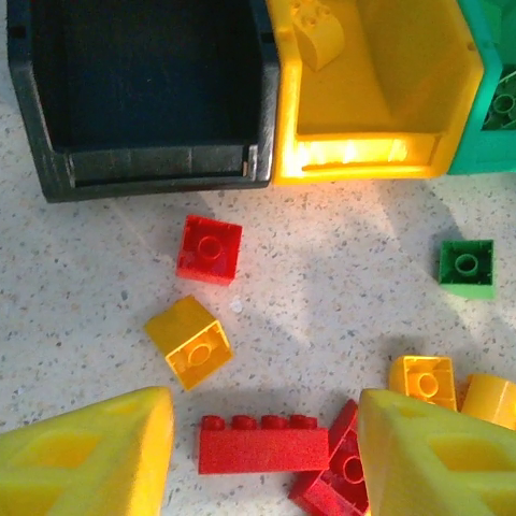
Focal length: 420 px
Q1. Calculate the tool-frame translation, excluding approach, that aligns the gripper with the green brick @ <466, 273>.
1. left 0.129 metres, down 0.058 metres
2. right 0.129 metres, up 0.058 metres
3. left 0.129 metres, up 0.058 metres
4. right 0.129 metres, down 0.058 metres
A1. 4.

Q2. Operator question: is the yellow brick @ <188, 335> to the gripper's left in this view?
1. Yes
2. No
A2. 1.

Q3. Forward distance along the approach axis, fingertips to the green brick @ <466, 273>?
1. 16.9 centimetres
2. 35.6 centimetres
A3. 1.

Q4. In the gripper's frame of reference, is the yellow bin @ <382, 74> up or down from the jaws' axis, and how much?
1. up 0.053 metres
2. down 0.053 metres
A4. 1.

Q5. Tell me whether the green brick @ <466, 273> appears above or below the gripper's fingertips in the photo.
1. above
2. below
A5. 1.

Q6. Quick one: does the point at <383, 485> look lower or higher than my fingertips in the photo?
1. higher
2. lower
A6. 2.

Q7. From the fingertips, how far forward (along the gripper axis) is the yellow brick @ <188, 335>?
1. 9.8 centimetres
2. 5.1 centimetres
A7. 1.

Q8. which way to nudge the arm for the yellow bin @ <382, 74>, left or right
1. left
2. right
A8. 2.

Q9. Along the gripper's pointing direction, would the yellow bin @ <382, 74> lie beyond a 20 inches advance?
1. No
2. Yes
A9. 1.

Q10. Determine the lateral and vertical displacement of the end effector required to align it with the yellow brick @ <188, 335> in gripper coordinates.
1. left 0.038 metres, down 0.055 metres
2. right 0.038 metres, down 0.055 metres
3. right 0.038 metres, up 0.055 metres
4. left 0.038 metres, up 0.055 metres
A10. 1.

